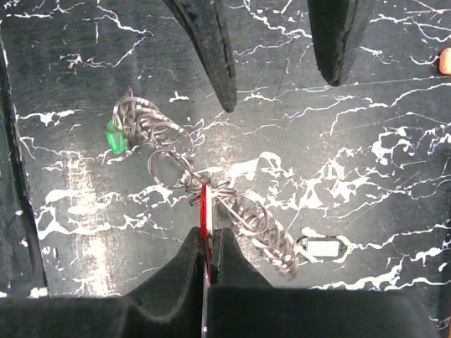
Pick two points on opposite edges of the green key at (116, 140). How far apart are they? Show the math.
Actual span ≈ 2.6 cm
Opposite edges: (110, 123), (121, 152)
Span in the image = √((121 - 110)² + (152 - 123)²) = 31 px
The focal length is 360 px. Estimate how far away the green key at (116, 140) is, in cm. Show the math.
Distance from the camera = focal length · actual span / span in the image = 360 · 2.6 / 31 = 30.2 cm
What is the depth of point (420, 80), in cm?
35.0
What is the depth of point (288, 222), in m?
0.34
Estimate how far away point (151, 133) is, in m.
0.31
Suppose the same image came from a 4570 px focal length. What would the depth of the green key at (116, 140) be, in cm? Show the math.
Distance from the camera = focal length · actual span / span in the image = 4570 · 2.6 / 31 = 383.3 cm
